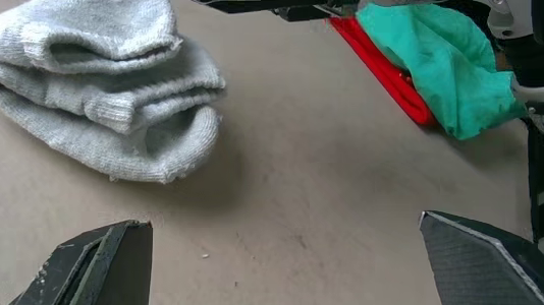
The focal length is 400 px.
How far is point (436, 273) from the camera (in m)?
0.095
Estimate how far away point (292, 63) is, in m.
0.332
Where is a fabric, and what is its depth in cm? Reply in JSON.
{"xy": [87, 64], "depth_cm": 16.6}
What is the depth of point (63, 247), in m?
0.073
